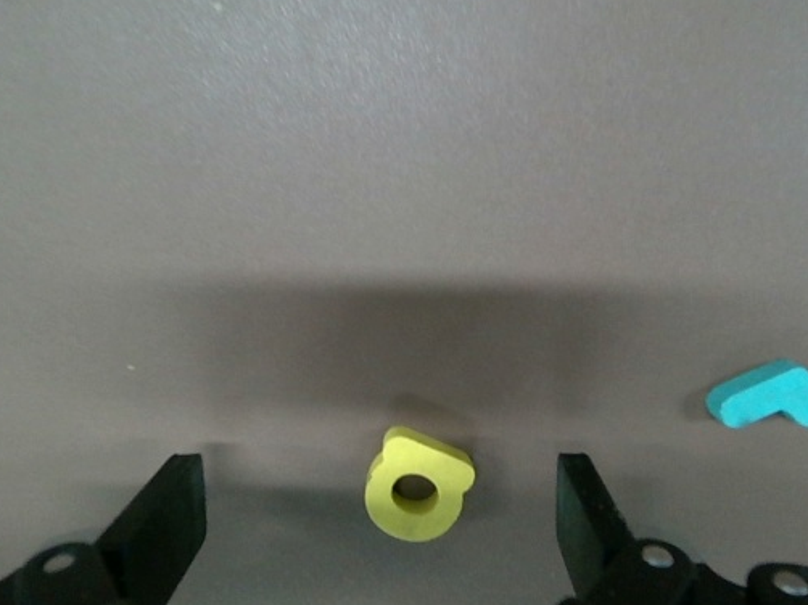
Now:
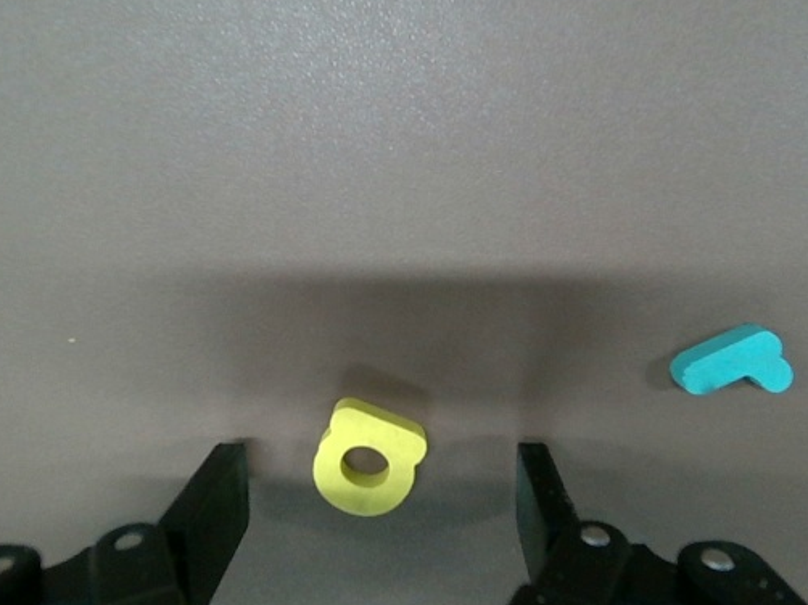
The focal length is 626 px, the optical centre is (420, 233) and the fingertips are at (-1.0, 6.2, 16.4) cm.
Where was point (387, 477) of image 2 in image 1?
[436, 504]
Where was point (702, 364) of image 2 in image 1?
[738, 399]
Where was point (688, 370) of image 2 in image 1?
[724, 404]
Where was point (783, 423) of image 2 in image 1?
out of view
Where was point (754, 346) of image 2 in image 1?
[788, 382]
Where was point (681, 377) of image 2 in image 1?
[718, 410]
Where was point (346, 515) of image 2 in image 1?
[396, 541]
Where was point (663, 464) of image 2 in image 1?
[701, 491]
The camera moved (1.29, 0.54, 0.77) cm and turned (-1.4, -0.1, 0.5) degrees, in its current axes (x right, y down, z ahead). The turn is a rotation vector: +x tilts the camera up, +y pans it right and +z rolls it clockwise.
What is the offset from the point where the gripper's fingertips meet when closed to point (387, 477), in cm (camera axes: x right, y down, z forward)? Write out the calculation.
Same point in image 1: (436, 504)
Lens distortion: small
Without the rotation = (436, 504) rotated by (1.4, 0.1, -0.5) degrees = (439, 486)
Shift in x = 439 - 387 = 52 px
Pixels from centre = 439 - 420 = 19 px
Depth = (focal length * move right - pixels from centre * move ahead) / shift = (626 * 1.29 - 19 * 0.77) / 52 = (807.54 - 14.63) / 52 = 792.91 / 52 = 15.2 cm
Right of the camera = (x - centre x) * depth / focal length = (387 - 420) * 15.2 / 626 = -0.8 cm
Down from the camera = (y - centre y) * depth / focal length = (477 - 233) * 15.2 / 626 = 5.9 cm
Offset = (right, down, depth) - fingertips = (-0.8, 5.9, 15.2) - (-1.0, 6.2, 16.4) = (0.2, -0.3, -1.2) cm
Would closing now pinch that exact spot? yes
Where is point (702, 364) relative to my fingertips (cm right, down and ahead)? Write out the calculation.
Same point in image 1: (738, 399)
Lens distortion: small
Without the rotation = (738, 399) rotated by (1.4, 0.1, -0.5) degrees = (739, 380)
Shift in x = 739 - 702 = 37 px
Pixels from centre = 739 - 420 = 319 px
Depth = (focal length * move right - pixels from centre * move ahead) / shift = (626 * 1.29 - 319 * 0.77) / 37 = (807.54 - 245.63) / 37 = 561.91 / 37 = 15.2 cm
Right of the camera = (x - centre x) * depth / focal length = (702 - 420) * 15.2 / 626 = 6.8 cm
Down from the camera = (y - centre y) * depth / focal length = (364 - 233) * 15.2 / 626 = 3.2 cm
Offset = (right, down, depth) - fingertips = (6.8, 3.2, 15.2) - (-1.0, 6.2, 16.4) = (7.8, -3.0, -1.2) cm
Would closing now pinch that exact spot? no
